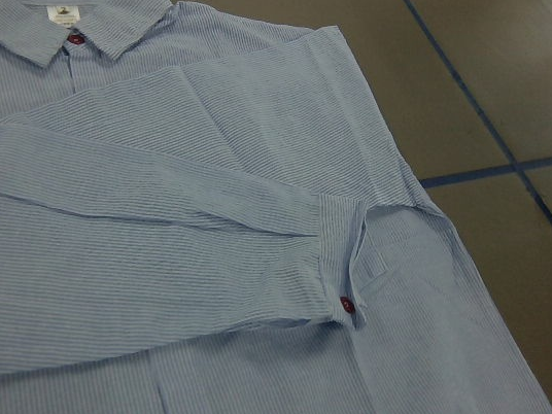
Operator: does the surface at (31, 221) sit further than 10 cm away from the lens
(Y/N)
Robot: Y
Operator: depth of the surface at (273, 227)
Answer in centimeters.
Robot: Around 36.9 cm
Operator: Need depth of the surface at (488, 44) from the camera. Answer in centimeters.
Robot: Around 62.2 cm
Operator: Which has the lower depth value, the surface at (408, 406) or the surface at (70, 57)?
Robot: The surface at (408, 406)
Operator: Estimate the distance between the camera and the surface at (214, 262). Answer in centimeters.
Robot: Around 33.8 cm
Operator: the depth at the surface at (107, 384) (centimeters)?
Robot: Around 27.9 cm
